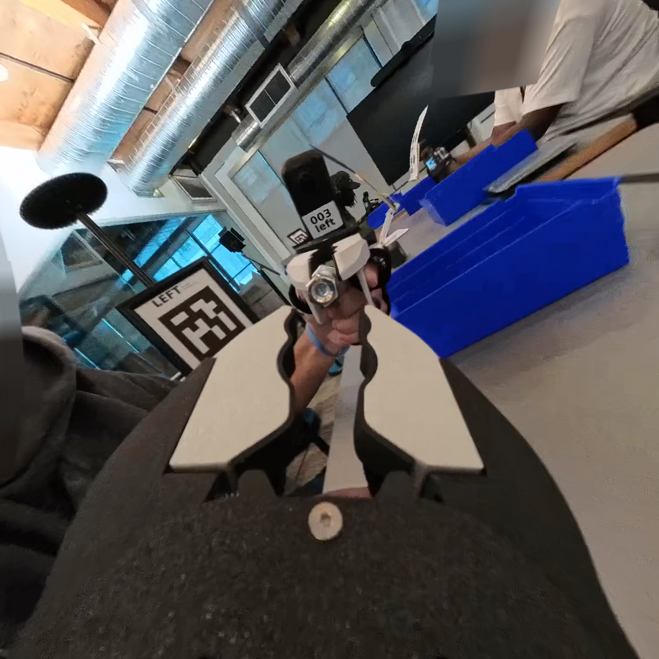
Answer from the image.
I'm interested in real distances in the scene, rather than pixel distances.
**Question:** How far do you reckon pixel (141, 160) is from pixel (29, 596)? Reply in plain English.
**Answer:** My estimate is 402 centimetres.

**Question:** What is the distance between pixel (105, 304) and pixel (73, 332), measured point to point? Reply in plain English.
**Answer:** Around 54 centimetres.

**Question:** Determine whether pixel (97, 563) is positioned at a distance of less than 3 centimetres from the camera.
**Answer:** Nope.

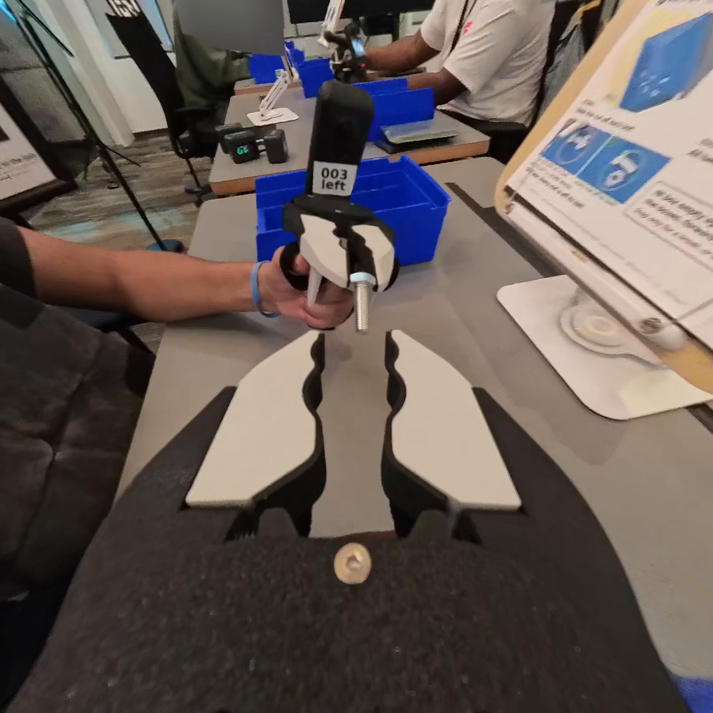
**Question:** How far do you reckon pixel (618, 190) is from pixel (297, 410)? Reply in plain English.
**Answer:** My estimate is 33 centimetres.

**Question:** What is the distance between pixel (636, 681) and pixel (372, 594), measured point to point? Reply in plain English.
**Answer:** Around 4 centimetres.

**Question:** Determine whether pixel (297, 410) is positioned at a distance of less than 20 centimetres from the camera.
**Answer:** Yep.

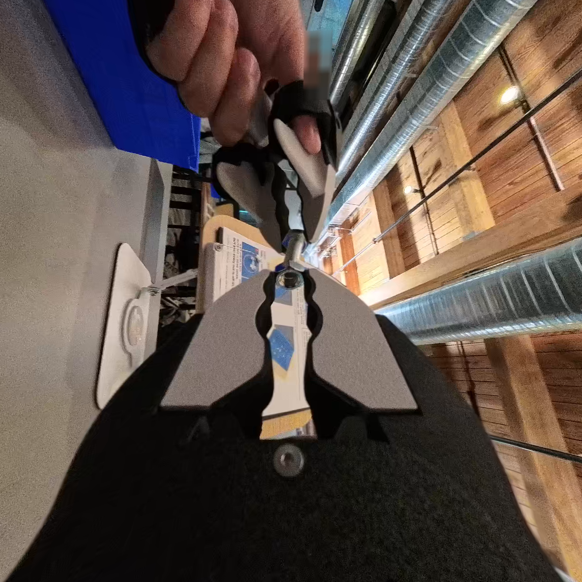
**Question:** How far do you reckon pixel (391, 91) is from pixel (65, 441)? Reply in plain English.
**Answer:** My estimate is 419 centimetres.

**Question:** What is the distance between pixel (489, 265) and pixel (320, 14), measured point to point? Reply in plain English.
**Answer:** Around 455 centimetres.

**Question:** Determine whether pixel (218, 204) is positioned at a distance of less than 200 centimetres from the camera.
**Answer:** Nope.

